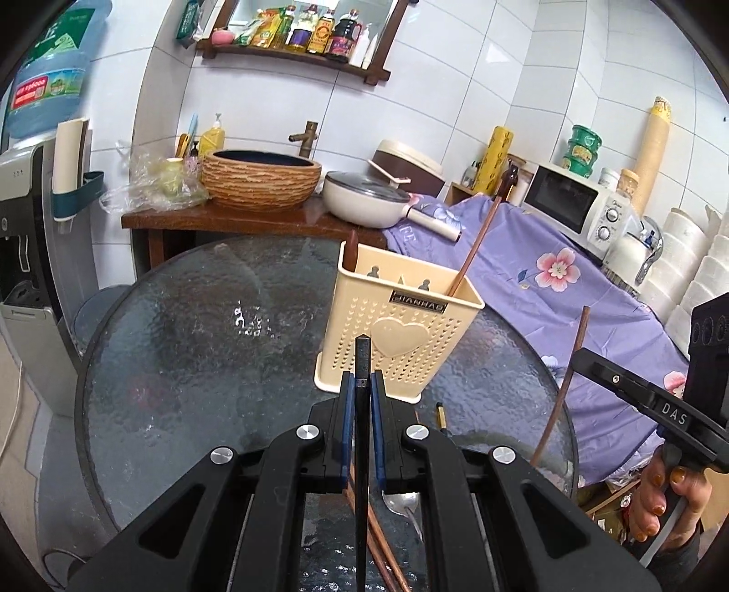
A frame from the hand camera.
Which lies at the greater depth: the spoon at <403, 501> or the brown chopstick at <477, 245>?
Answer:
The brown chopstick.
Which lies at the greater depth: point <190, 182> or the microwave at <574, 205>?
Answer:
The microwave at <574, 205>.
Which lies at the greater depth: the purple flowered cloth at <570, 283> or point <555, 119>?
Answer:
Point <555, 119>.
